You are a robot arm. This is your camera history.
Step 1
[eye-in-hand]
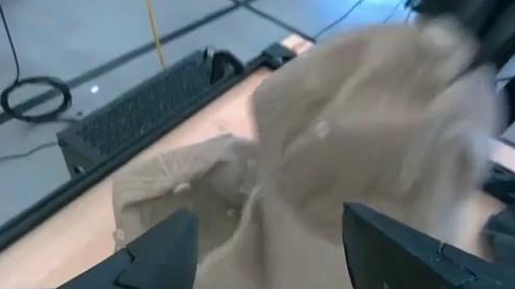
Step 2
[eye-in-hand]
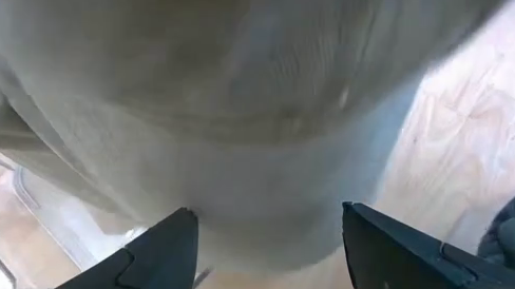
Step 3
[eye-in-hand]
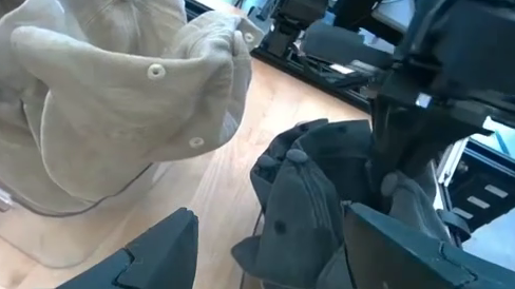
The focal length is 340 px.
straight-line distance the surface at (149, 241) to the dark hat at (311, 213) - 18.0 cm.
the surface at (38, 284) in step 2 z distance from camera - 20.1 cm.
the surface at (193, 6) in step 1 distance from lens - 271.4 cm.
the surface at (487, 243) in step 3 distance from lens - 227.1 cm.
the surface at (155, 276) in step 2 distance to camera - 6.5 cm.
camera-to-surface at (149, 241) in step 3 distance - 7.6 cm.
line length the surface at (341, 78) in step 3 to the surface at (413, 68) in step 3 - 47.9 cm.
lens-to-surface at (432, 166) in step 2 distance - 26.5 cm.
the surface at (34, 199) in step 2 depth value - 22.1 cm.
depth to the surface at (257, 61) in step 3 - 67.6 cm.
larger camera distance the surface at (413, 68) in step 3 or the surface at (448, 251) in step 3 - The surface at (413, 68) in step 3.
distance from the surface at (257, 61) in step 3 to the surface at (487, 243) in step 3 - 232.1 cm.
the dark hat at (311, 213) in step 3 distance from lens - 24.3 cm.
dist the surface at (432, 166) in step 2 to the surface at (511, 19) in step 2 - 18.8 cm.
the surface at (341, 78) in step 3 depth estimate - 68.4 cm.
